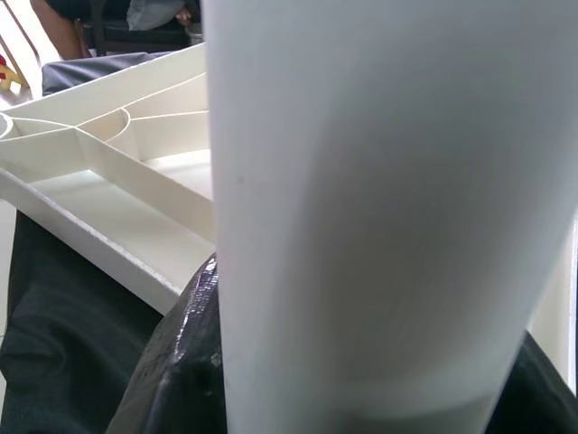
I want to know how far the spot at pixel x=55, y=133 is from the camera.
That's 21.4 centimetres.

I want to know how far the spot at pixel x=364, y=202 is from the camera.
That's 4.9 centimetres.

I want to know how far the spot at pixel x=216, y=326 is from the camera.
That's 6.2 centimetres.

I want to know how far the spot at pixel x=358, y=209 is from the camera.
That's 4.9 centimetres.

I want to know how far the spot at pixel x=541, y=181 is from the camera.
That's 5.2 centimetres.

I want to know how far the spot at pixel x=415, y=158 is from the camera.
That's 4.6 centimetres.

